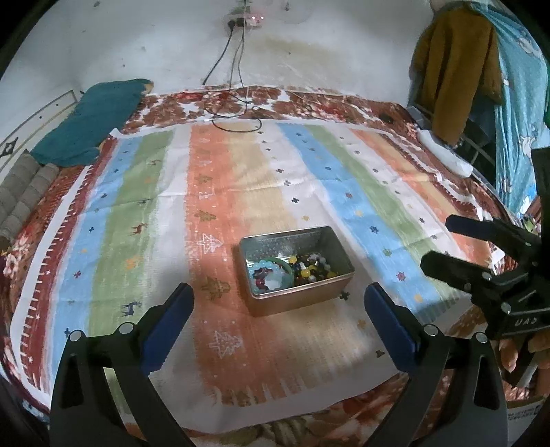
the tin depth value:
33.2 centimeters.
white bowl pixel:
Not visible.
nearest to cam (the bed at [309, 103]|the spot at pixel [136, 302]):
The spot at pixel [136, 302].
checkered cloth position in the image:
Not in this picture.
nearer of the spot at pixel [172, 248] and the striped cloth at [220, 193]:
The spot at pixel [172, 248].
